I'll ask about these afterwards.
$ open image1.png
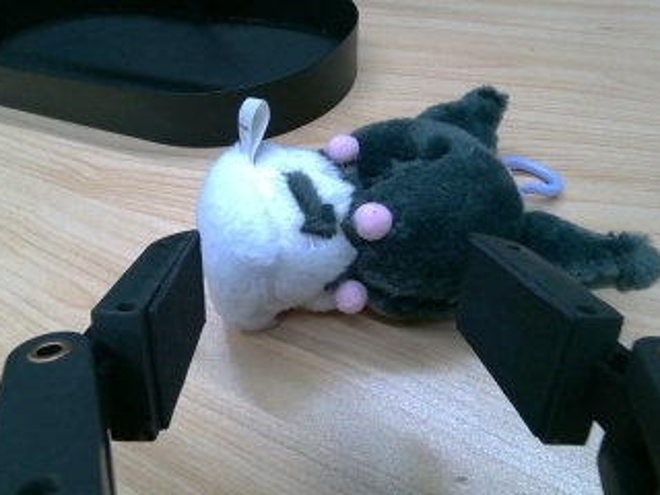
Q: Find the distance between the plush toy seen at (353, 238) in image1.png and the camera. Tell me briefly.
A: Estimated at 12.9 centimeters.
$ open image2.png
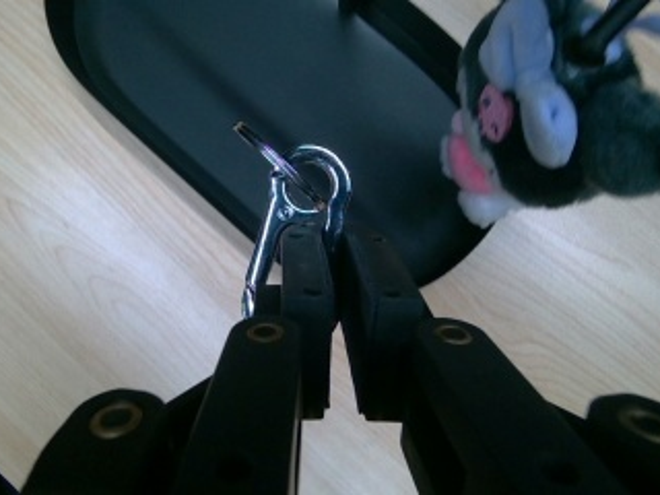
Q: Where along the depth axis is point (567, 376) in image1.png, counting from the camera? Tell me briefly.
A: I'd say 7.3 centimeters.
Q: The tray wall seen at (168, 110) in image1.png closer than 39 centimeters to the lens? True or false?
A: true
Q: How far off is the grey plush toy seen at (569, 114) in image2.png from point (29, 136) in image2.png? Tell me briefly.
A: approx 29.9 centimeters
